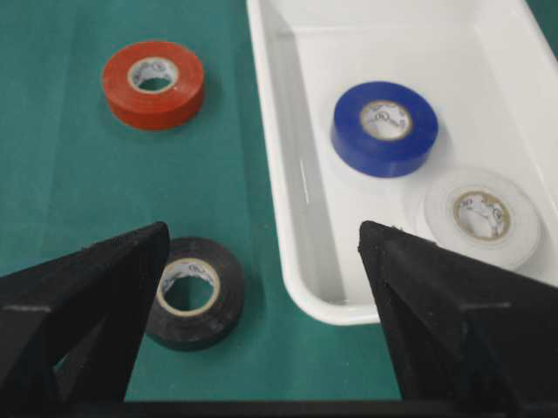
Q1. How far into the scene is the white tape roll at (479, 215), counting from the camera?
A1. 36.4 cm

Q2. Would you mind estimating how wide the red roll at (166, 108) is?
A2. 7.0 cm

